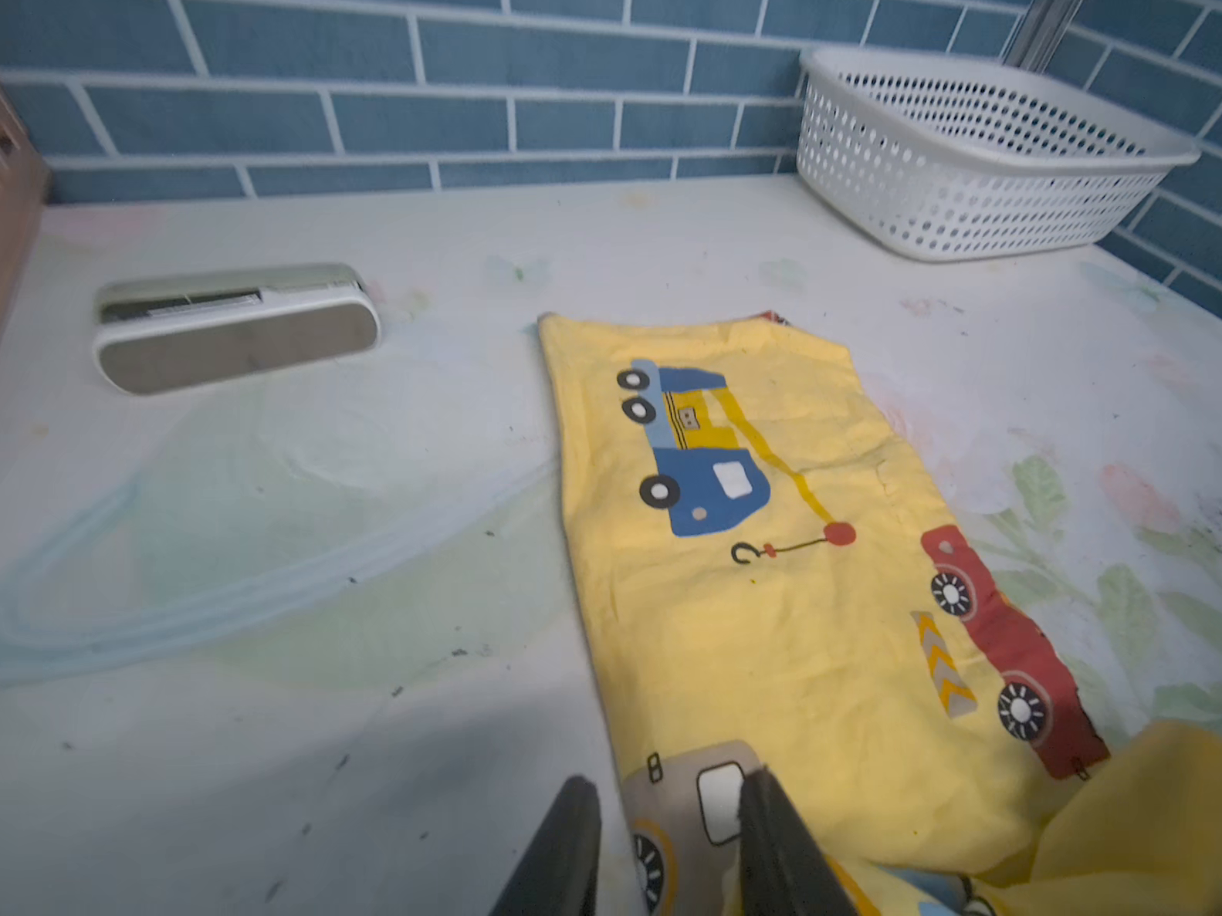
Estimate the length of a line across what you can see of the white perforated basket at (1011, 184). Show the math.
Physical size ~ 31.9 cm
Opposite edges: (798, 145), (1162, 177)
Size in the image = sqrt((1162 - 798)**2 + (177 - 145)**2) = 365 px
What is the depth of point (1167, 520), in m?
0.280
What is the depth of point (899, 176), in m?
0.386
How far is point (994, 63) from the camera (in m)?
0.568
